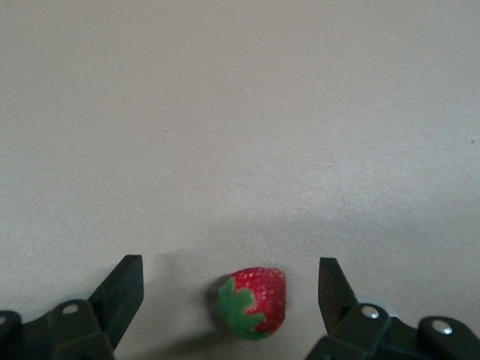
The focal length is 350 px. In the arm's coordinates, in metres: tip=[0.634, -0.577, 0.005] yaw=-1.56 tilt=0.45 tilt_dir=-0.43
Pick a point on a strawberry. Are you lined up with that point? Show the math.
Strawberry: pixel (252, 295)
Going straight down, the gripper lands at: (230, 280)
Error right in the image ~ 0.006 m
Error up in the image ~ -0.006 m
Image right, in the arm's axes = (cos(yaw), sin(yaw)) = (cos(-1.56), sin(-1.56)) = (0.011, -1.000)
Image up, in the arm's axes = (-sin(yaw), cos(yaw)) = (1.000, 0.011)
Move = error right * image right + error up * image up = 0.006 * (0.011, -1.000) + (-0.006) * (1.000, 0.011) = (-0.006, -0.006) m
Target = tip + move = (0.634, -0.577) + (-0.006, -0.006) = (0.628, -0.583) m
Distance to move = sqrt((-0.006)**2 + (-0.006)**2) = 0.008 m
Lined up (within 0.02 m)? 0.008 < 0.02, so yes
